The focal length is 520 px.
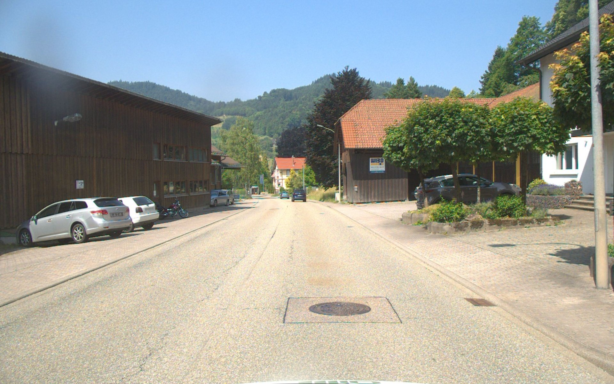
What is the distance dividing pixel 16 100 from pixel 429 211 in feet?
57.3

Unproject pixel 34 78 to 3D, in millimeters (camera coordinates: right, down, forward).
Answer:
(-11974, -4531, 22294)

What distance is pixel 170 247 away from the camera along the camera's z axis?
49.2 feet

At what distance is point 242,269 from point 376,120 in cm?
3689

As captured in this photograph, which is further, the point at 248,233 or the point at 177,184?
the point at 177,184

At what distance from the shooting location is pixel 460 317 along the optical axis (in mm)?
6236

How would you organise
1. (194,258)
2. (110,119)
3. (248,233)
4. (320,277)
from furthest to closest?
(110,119) → (248,233) → (194,258) → (320,277)

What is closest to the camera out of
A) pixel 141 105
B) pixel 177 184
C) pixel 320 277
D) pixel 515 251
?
pixel 320 277

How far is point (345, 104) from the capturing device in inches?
2301

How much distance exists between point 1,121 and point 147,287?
16169 millimetres

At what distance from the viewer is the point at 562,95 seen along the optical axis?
324 inches

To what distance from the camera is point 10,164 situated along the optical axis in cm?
2105

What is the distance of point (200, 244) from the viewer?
50.2 feet

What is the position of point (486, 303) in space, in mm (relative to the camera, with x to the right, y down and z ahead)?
(2355, 1478, 6969)

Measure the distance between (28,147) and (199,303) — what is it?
61.7ft

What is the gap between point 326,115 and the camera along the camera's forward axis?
5902cm

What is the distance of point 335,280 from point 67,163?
20.2 metres

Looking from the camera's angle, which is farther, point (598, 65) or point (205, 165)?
point (205, 165)

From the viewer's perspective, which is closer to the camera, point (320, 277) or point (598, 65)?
point (598, 65)

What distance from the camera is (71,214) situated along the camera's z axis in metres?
18.0

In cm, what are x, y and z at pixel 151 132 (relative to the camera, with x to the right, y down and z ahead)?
(-1029, -343, 3317)

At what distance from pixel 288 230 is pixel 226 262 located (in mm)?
8211

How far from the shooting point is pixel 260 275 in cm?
925
